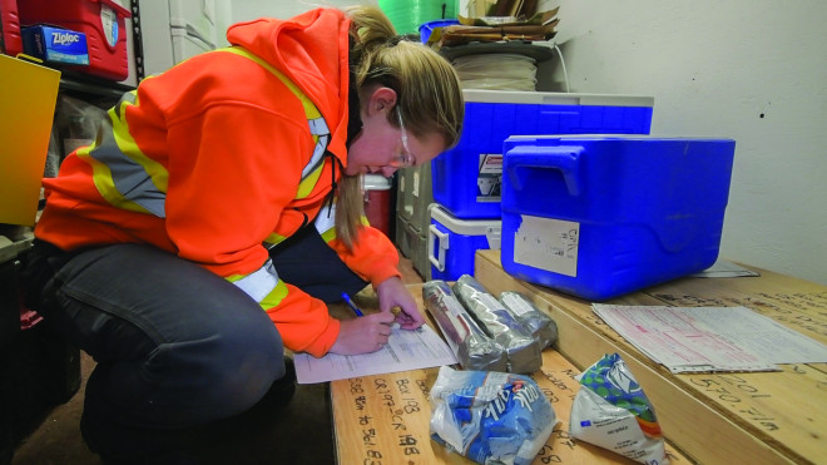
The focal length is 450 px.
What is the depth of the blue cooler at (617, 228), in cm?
69.9
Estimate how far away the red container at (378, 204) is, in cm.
206.8
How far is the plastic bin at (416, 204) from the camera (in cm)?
161.4
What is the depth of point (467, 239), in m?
1.156
